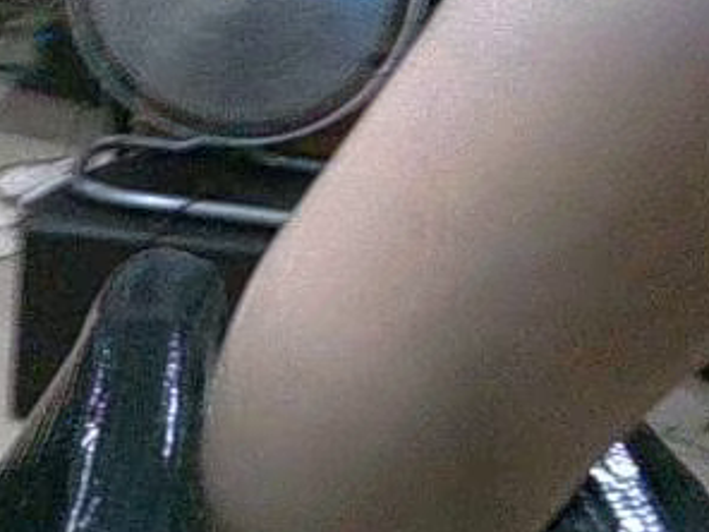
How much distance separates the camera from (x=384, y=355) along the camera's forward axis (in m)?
0.058

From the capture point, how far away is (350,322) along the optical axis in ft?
0.191

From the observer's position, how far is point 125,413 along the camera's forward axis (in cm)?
6.2

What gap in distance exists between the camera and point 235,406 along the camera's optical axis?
0.205 ft

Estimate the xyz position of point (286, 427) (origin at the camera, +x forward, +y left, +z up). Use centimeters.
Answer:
(6.0, 0.4, -1.0)

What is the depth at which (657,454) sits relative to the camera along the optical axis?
0.223ft

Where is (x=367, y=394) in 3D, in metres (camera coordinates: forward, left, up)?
(0.058, -0.001, -0.007)

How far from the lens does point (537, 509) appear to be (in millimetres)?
62

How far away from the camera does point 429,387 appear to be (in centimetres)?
5.7

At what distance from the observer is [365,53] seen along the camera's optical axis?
3.570 feet

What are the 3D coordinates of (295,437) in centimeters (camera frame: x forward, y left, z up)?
(6.0, 0.4, -1.0)

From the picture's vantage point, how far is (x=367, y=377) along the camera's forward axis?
58 millimetres
